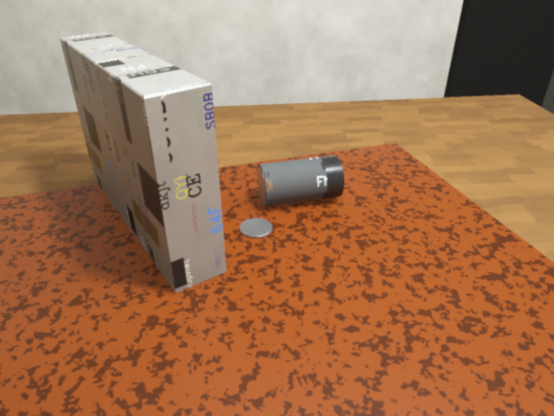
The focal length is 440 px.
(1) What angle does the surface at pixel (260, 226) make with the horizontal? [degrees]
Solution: 0 degrees
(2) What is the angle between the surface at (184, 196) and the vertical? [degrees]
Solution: 0 degrees
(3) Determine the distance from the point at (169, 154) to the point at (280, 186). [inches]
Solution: 4.8 in
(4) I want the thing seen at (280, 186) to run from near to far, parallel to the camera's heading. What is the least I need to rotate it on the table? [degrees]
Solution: 76 degrees
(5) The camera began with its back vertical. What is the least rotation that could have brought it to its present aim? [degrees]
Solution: 32 degrees
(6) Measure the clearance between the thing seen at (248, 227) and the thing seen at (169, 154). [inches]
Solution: 1.2 in
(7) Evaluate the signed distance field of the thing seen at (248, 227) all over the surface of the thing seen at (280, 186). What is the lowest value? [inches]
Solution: 0.5 in
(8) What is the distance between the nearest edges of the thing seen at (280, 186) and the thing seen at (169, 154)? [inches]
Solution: 2.3 in
